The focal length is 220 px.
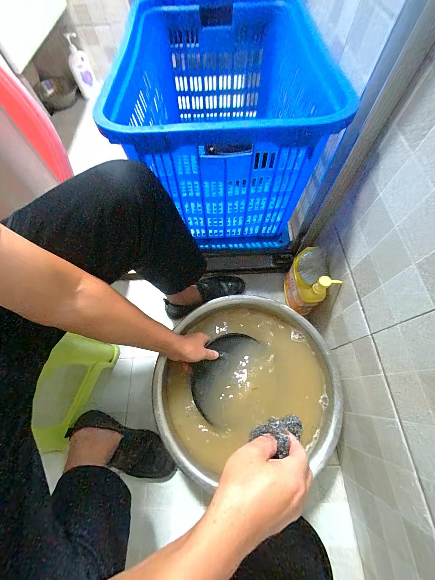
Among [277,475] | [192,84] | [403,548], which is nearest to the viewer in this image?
[277,475]

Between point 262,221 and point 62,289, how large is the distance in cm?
49.1

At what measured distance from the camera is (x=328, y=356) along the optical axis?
1.856ft

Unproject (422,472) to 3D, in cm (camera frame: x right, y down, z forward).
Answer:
(31.6, 28.1, 33.9)

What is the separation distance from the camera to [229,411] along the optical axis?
538 mm

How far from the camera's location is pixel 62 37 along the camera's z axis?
109.3 cm

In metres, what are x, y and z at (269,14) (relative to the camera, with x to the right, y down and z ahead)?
(0.152, -0.811, 0.647)

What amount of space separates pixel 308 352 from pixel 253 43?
948 millimetres

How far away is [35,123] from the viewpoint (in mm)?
553

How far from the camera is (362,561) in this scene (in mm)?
503

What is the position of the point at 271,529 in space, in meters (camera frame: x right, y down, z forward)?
(0.052, 0.232, 0.212)

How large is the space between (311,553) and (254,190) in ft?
2.751

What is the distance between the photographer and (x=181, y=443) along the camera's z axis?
1.693 feet

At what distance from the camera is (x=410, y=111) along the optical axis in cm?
34.2

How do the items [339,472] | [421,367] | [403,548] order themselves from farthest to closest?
[339,472]
[403,548]
[421,367]

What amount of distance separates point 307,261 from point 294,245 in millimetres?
206

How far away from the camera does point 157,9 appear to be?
669mm

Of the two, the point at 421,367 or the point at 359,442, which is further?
the point at 359,442

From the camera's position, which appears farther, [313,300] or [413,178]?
[313,300]

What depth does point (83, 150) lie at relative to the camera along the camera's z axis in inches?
57.30

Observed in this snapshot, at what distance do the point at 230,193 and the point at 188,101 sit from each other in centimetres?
60.6

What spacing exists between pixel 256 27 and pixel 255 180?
1.964 feet

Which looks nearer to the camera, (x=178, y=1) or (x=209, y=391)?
(x=209, y=391)
